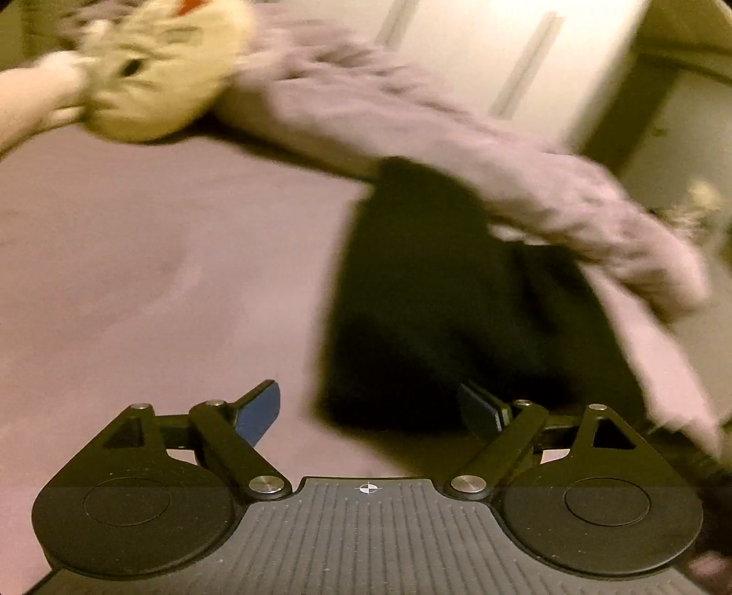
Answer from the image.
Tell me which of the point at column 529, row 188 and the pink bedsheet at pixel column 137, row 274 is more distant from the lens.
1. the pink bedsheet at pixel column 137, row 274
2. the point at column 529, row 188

2

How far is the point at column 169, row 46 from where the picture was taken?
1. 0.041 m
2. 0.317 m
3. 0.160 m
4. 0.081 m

2

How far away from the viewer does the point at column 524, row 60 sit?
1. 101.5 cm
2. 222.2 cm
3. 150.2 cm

3

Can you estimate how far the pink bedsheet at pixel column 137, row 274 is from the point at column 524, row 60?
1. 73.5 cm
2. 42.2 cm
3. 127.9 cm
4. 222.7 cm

4

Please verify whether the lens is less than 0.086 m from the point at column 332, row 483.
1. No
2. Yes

2

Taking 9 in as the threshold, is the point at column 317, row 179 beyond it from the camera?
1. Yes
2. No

1

